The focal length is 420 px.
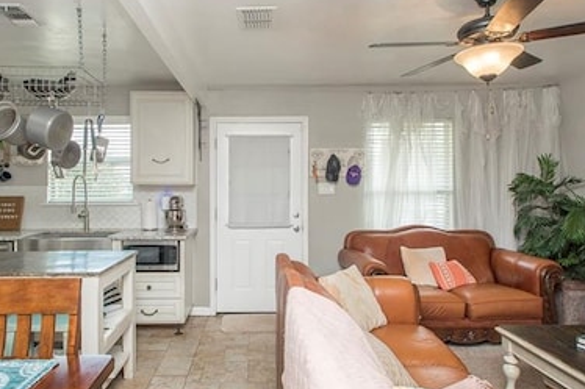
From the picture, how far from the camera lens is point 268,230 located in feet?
15.0

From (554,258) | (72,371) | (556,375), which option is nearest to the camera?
(72,371)

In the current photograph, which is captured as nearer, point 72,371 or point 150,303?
point 72,371

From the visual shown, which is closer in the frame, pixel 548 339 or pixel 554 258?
pixel 548 339

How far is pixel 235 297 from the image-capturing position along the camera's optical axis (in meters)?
4.55

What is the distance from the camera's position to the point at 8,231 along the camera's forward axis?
4043mm

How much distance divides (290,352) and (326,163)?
318 cm

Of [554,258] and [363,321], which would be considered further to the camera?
[554,258]

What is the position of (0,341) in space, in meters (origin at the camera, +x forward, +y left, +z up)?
(1.45, 1.08, -0.54)

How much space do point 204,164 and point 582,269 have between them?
3.66 m

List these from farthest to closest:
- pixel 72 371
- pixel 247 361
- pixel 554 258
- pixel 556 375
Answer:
1. pixel 554 258
2. pixel 247 361
3. pixel 556 375
4. pixel 72 371

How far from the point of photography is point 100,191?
4.37 meters

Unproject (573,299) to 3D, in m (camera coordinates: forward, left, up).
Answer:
(3.82, -2.32, -0.87)

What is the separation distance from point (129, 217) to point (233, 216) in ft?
3.73

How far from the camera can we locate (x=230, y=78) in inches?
162

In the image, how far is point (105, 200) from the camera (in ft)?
14.4

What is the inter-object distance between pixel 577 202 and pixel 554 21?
1836mm

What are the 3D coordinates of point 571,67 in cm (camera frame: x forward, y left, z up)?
(420, -256, 118)

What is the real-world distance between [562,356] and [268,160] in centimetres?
304

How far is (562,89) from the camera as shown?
4670 mm

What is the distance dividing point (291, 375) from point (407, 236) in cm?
307

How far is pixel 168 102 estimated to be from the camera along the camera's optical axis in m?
4.07

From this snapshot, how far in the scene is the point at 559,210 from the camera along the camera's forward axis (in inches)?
167
